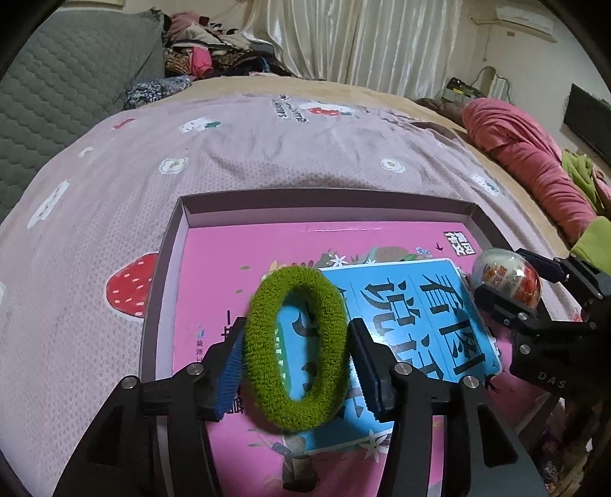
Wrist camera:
the blue title panel at [428, 325] distance from the lilac strawberry-print bedspread at [267, 153] (cm) ... 23.9
distance pixel [426, 145] to pixel [327, 262] (cm) ... 39.9
the lilac strawberry-print bedspread at [267, 153] camera depth (cm) ... 25.2
camera range to the blue title panel at [428, 325] (cm) ... 14.4
deeper of pixel [346, 130] and pixel [446, 88] ... pixel [446, 88]
pixel [374, 262] camera depth (cm) ... 17.4
